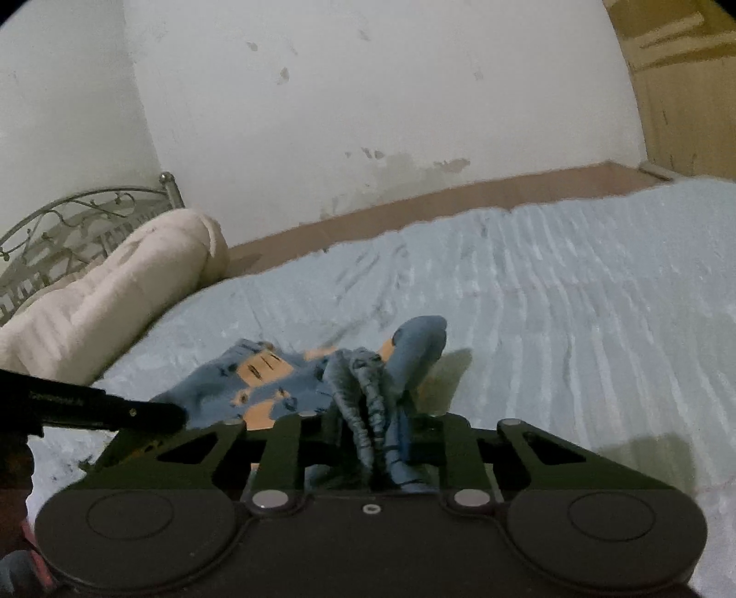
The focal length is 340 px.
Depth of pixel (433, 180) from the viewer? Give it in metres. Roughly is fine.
about 1.3 metres
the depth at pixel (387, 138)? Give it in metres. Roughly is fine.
about 1.3 metres
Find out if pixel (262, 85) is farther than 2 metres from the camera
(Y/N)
N
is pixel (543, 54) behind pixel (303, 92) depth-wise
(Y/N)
N
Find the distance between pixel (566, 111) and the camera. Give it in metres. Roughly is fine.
about 1.0 metres
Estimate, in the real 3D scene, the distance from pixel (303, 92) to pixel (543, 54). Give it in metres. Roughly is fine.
about 1.0 metres
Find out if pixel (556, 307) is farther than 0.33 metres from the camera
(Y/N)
N
